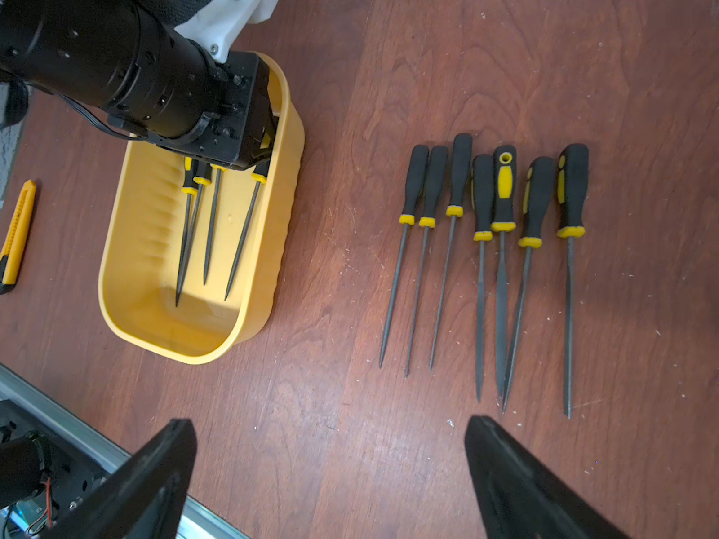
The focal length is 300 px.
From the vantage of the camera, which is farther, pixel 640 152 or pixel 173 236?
pixel 173 236

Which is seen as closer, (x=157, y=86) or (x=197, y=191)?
(x=157, y=86)

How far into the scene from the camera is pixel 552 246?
0.238 metres

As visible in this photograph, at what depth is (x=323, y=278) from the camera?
275 mm

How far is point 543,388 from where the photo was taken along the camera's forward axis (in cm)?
23.2

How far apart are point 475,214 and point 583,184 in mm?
71

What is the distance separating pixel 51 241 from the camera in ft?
1.235

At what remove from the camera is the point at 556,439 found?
0.228 m

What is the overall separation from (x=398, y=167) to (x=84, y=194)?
0.410 metres

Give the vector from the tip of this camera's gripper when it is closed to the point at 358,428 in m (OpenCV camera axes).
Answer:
(0.006, 0.075, 0.161)

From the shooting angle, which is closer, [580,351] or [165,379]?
[580,351]

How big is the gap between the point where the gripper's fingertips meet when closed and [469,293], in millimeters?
181

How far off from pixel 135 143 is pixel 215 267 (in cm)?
13.5

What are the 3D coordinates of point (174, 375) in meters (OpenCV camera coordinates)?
(-0.197, 0.104, 0.304)

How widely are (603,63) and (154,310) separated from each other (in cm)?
44.1

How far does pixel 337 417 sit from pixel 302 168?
0.216 meters

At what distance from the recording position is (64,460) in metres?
0.317

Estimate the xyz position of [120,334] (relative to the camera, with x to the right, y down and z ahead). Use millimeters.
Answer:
(-209, 53, 246)

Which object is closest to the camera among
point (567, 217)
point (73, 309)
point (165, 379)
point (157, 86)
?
point (157, 86)

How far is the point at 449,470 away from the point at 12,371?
0.561m

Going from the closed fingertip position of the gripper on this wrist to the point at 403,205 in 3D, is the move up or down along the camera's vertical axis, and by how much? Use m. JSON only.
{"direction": "up", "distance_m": 0.099}

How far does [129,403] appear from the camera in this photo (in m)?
0.315

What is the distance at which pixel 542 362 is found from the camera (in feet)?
0.765

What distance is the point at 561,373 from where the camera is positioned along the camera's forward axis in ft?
0.755

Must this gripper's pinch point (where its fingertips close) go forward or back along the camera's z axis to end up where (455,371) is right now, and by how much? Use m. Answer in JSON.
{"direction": "forward", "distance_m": 0.149}

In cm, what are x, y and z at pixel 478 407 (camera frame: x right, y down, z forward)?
(8.8, 9.7, 23.9)

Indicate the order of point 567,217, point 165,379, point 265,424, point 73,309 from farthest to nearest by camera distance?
1. point 73,309
2. point 165,379
3. point 265,424
4. point 567,217
